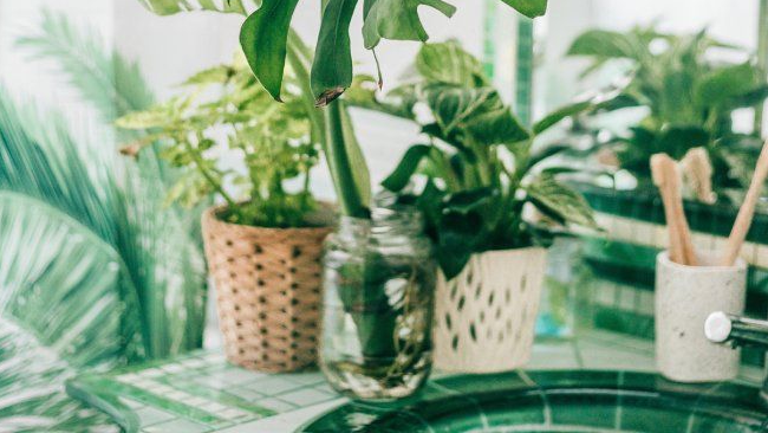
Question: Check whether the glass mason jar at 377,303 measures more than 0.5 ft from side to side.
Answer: no

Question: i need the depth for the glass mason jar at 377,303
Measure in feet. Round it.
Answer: Estimated at 5 ft.

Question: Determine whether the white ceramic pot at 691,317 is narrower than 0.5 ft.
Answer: yes

